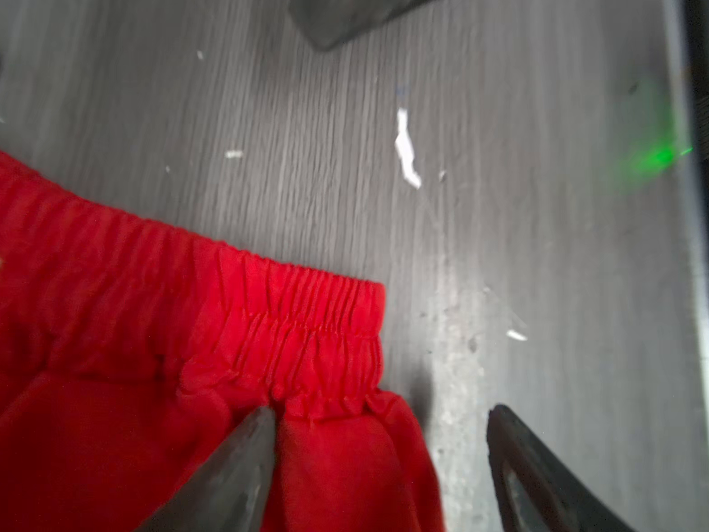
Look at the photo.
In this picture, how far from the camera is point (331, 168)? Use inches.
5.0 inches
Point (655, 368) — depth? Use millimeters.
133 millimeters
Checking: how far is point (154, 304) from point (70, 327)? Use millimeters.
22 millimeters
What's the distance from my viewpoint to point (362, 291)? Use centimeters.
11.3 centimeters
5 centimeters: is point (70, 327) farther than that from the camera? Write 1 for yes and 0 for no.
1
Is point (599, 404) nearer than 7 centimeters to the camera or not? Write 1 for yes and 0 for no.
0
